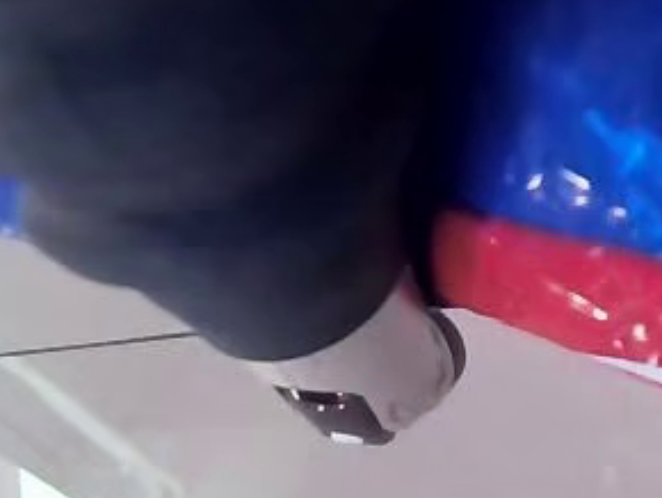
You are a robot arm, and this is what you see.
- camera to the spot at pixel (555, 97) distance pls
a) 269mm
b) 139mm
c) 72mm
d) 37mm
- c
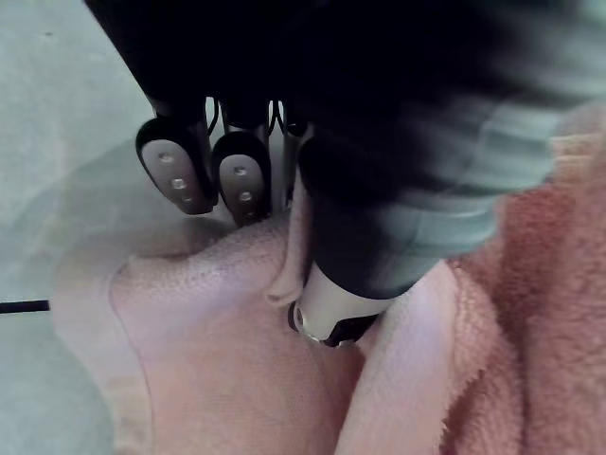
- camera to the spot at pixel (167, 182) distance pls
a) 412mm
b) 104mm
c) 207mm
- b
